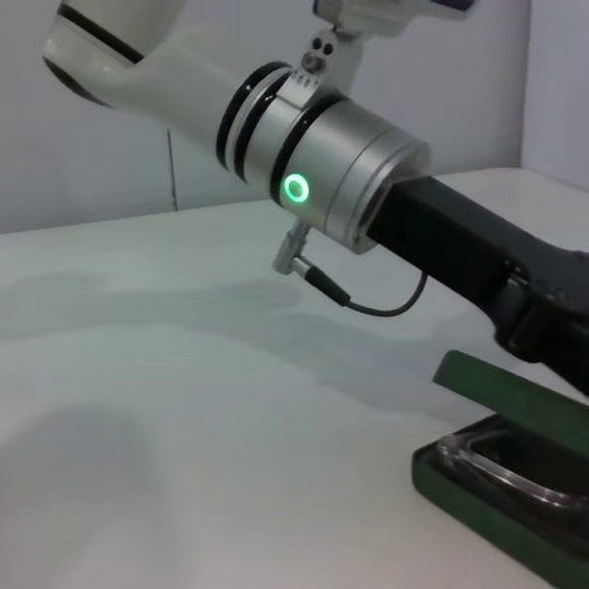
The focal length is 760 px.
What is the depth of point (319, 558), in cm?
30.6
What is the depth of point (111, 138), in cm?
76.0
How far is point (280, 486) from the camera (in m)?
0.352
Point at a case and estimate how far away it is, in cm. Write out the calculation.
Location: (488, 503)
Opposite edges: (489, 540), (554, 393)
Span in the image = √((554 − 489)² + (540 − 393)²) = 161 px
Actual span ≈ 6.8 cm
Depth = focal length × actual span ÷ span in the image = 760 × 6.8 ÷ 161 = 32.1 cm
